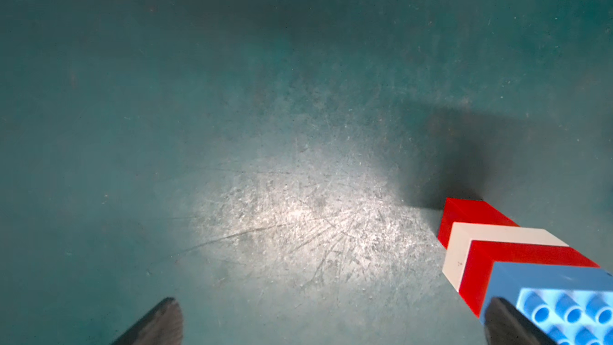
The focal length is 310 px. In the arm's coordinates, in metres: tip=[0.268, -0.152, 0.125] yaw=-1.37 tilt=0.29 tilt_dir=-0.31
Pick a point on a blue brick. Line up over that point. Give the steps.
Blue brick: at (576, 302)
Going straight down, the gripper lands at: (308, 190)
Gap right in the picture ≈ 0.110 m
Gap up in the picture ≈ -0.020 m
Picture right, in the arm's axes = (cos(yaw), sin(yaw)) = (cos(-1.37), sin(-1.37)) = (0.199, -0.980)
Picture up, in the arm's axes = (-sin(yaw), cos(yaw)) = (0.980, 0.199)
Move = gap right * picture right + gap up * picture up = 0.110 * (0.199, -0.980) + (-0.020) * (0.980, 0.199) = (0.002, -0.112) m
Target = tip + move = (0.268, -0.152) + (0.002, -0.112) = (0.270, -0.264) m
Length of the move = sqrt(0.002^2 + (-0.112)^2) = 0.112 m
Lined up before the move (within 0.02 m)? 0.112 >= 0.02, so no
